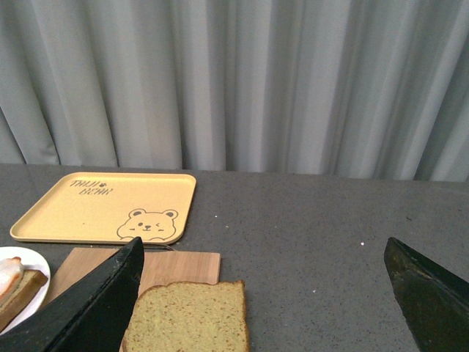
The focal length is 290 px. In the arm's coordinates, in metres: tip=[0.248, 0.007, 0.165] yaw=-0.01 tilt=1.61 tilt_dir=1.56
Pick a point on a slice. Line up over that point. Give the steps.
Slice: pixel (186, 317)
Going straight down, the gripper lands: below the picture
Gap right in the picture ≈ -0.071 m
Gap up in the picture ≈ 0.155 m
Picture right, in the arm's axes = (cos(yaw), sin(yaw)) = (cos(-0.01), sin(-0.01)) = (1.000, -0.010)
Picture up, in the arm's axes = (-sin(yaw), cos(yaw)) = (0.010, 1.000)
Move = gap right * picture right + gap up * picture up = -0.071 * (1.000, -0.010) + 0.155 * (0.010, 1.000) = (-0.069, 0.156) m
Target = tip + move = (0.248, 0.007) + (-0.069, 0.156) = (0.179, 0.163) m
Length of the move = sqrt((-0.069)^2 + 0.156^2) = 0.171 m
Already lined up (within 0.02 m)? 0.171 >= 0.02, so no
